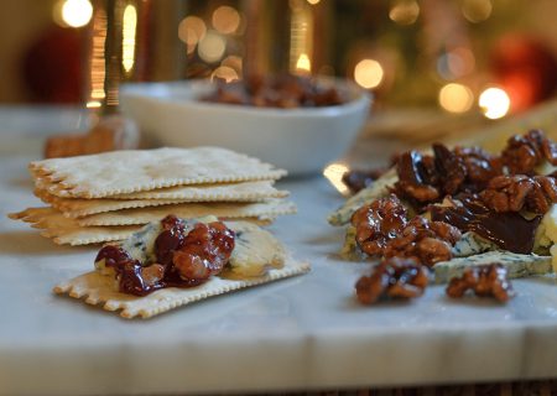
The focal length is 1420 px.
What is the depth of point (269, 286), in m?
0.380
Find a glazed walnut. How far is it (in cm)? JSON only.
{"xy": [402, 233], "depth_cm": 40.3}
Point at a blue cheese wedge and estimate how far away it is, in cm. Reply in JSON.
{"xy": [494, 256], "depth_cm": 39.3}
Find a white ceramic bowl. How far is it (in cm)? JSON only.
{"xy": [246, 124], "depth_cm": 51.4}
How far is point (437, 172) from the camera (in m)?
0.446
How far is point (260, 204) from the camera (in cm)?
43.9
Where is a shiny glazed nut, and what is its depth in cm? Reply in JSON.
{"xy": [423, 241], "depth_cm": 39.3}
